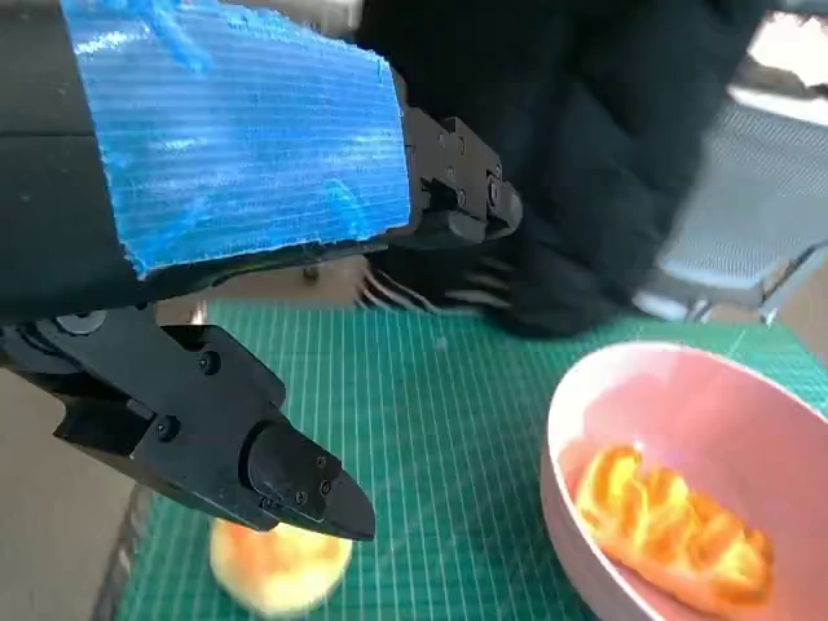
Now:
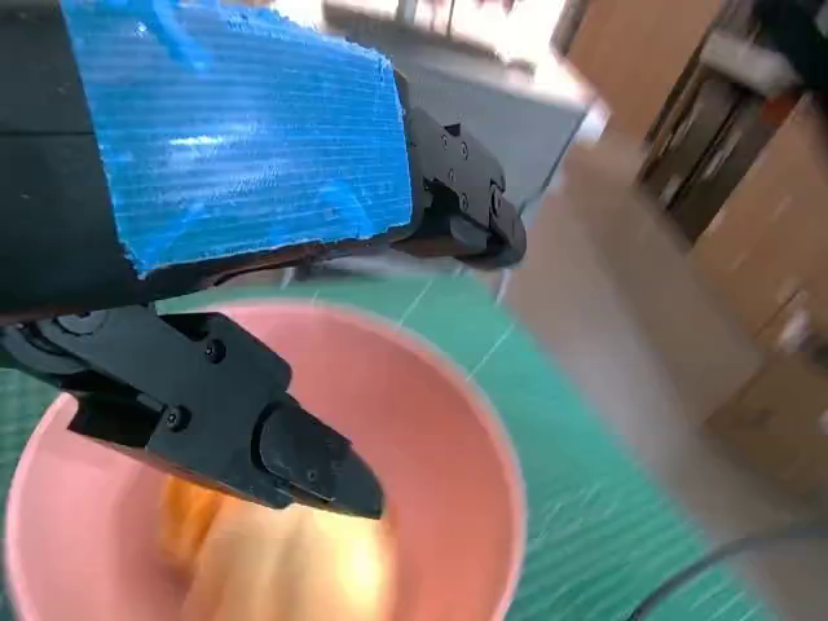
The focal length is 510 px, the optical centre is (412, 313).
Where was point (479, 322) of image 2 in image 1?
[796, 375]
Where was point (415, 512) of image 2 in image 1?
[778, 546]
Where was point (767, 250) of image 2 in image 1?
out of view
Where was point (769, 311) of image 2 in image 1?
out of view
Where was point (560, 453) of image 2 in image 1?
out of view
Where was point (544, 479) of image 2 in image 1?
out of view
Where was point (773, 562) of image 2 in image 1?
out of view
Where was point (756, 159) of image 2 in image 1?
out of view
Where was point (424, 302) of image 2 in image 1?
[738, 346]
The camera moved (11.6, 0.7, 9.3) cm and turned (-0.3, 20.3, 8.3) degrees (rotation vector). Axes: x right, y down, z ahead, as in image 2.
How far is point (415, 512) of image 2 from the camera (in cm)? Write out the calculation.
In image 1: (778, 546)
Lens distortion: small
Corrected for the turn = (778, 546) rotated by (0.3, -20.3, -8.3) degrees = (575, 470)
Shift in x = 575 - 415 = 160 px
Pixels from centre = 575 - 412 = 163 px
Depth = (focal length × move right - pixels from centre × move ahead) / shift = (510 × 11.6 - 163 × 9.3) / 160 = (5916 - 1515.9) / 160 = 4400.1 / 160 = 27.5 cm
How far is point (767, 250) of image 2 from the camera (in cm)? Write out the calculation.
In image 1: out of view, so can't triangulate
Depth by eye ≈ 172.8 cm
